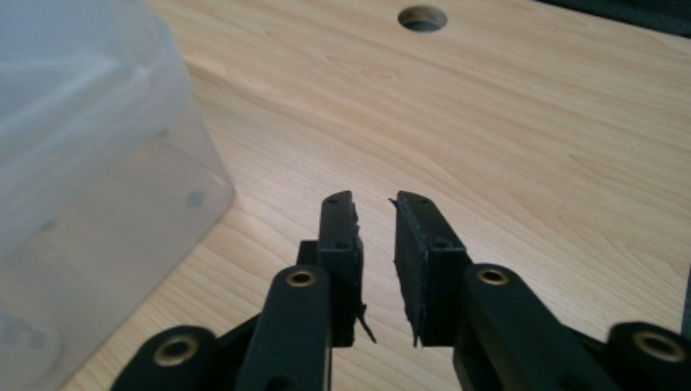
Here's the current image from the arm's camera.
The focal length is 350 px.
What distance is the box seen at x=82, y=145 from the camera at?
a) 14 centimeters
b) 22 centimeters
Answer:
a
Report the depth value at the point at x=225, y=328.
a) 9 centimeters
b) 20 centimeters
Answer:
b
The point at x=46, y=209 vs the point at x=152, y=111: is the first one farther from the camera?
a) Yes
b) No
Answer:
b
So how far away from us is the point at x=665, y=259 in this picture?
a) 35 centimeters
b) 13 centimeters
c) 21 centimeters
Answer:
c
